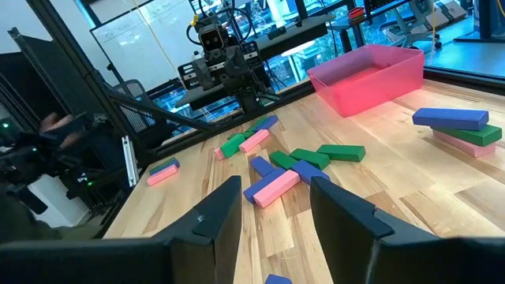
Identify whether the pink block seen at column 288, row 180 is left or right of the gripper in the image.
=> right
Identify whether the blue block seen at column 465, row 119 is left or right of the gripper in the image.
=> right
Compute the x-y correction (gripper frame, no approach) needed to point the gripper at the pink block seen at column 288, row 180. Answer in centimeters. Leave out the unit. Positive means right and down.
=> [3.4, 13.4]
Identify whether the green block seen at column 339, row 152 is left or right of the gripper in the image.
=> right
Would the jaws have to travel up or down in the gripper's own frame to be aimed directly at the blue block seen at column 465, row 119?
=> down
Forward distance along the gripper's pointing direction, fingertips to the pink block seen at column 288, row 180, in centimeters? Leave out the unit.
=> 24.8
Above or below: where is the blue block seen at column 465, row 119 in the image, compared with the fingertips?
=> above
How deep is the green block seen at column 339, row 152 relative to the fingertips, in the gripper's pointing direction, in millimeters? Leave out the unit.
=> 274
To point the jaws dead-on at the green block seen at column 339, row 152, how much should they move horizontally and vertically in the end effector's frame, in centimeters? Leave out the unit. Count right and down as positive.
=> [11.5, 10.0]
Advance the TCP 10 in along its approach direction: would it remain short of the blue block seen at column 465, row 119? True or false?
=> false
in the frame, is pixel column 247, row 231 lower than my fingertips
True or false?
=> true
